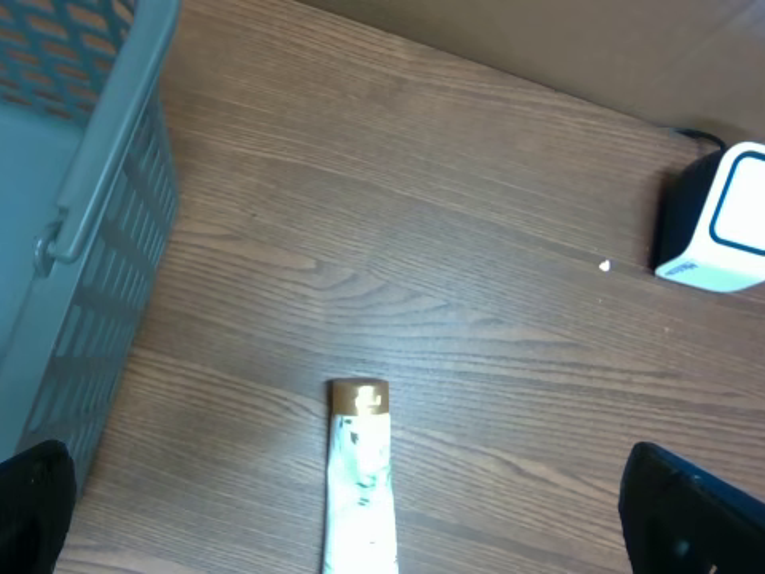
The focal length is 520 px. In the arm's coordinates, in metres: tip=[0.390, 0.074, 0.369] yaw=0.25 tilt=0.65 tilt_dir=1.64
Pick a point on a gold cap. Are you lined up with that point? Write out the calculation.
Gold cap: at (357, 396)
Going straight down, the gripper lands at: (280, 401)
Gap right in the picture: about 0.062 m
Gap up in the picture: about 0.006 m
Picture right, in the arm's axes = (cos(yaw), sin(yaw)) = (cos(0.25), sin(0.25)) = (0.969, 0.247)
Picture up, in the arm's axes = (-sin(yaw), cos(yaw)) = (-0.247, 0.969)
Move = gap right * picture right + gap up * picture up = 0.062 * (0.969, 0.247) + 0.006 * (-0.247, 0.969) = (0.059, 0.021) m
Goal = tip + move = (0.390, 0.074) + (0.059, 0.021) = (0.449, 0.095) m
Length of the move = sqrt(0.059^2 + 0.021^2) = 0.063 m
Lined up (within 0.02 m)? 0.063 >= 0.02, so no
